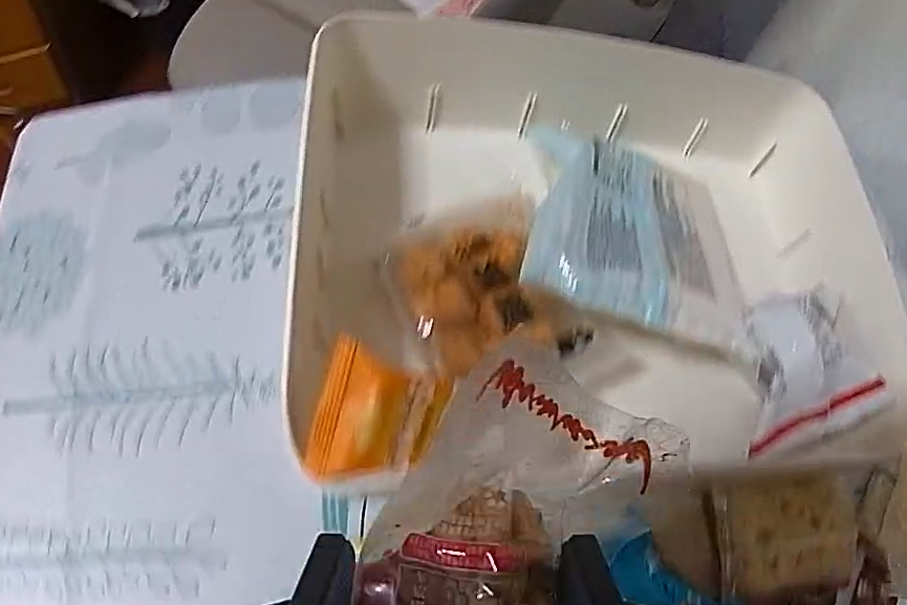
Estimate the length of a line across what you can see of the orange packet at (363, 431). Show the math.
Real size ~ 4.8 cm
Endpoints: (341, 482), (393, 365)
Size in pixels = sqrt((393 - 341)**2 + (482 - 365)**2) = 128 px
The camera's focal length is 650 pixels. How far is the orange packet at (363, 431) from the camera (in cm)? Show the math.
Depth = focal length * real size / size in pixels = 650 * 4.8 / 128 = 24.4 cm
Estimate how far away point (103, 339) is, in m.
0.32
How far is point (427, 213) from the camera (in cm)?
36.7
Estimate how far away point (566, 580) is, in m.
0.11
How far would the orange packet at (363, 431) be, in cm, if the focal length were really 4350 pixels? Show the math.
Depth = focal length * real size / size in pixels = 4350 * 4.8 / 128 = 163.1 cm
